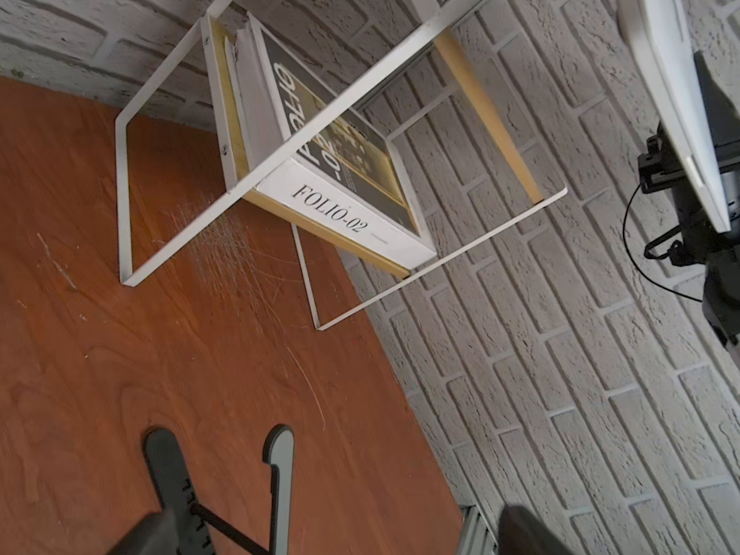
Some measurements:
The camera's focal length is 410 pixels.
Question: With respect to the gripper, is the dark stand seen at 195,518 located on the left or on the right? Tell me briefly.
Answer: Left, I think.

Question: What is the forward (approach-axis) distance from the jaw tips to the dark stand seen at 195,518? Tell me briefly.
Answer: 16.4 cm forward.

